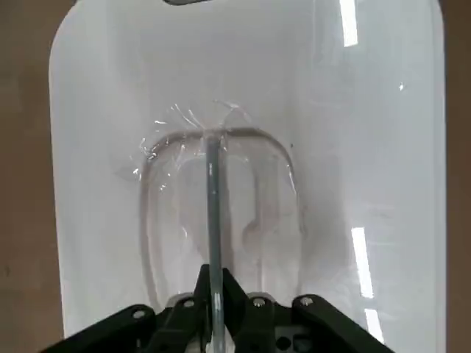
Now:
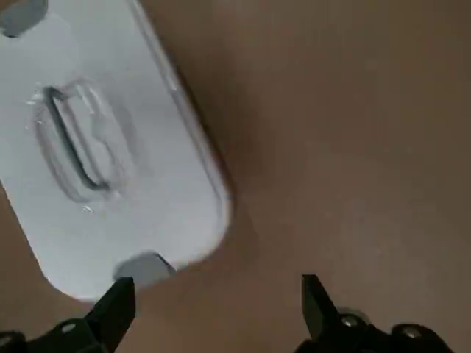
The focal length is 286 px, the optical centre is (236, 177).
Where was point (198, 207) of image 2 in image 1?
hidden
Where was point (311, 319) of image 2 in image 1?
on the gripper
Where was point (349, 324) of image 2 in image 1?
on the gripper
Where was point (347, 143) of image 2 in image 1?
out of view
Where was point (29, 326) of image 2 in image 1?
[49, 301]
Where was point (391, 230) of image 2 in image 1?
out of view
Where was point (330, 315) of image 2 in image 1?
on the gripper
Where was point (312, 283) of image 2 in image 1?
on the gripper
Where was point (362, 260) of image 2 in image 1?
out of view
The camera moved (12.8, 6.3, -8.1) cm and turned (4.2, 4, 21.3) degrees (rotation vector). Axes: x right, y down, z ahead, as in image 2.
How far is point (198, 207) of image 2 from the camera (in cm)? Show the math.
Match in image 1: hidden, so can't triangulate
Depth by eye: about 29.1 cm
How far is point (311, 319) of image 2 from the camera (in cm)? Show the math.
Match in image 1: it moves with the camera, so can't triangulate
Depth by eye: about 11.9 cm
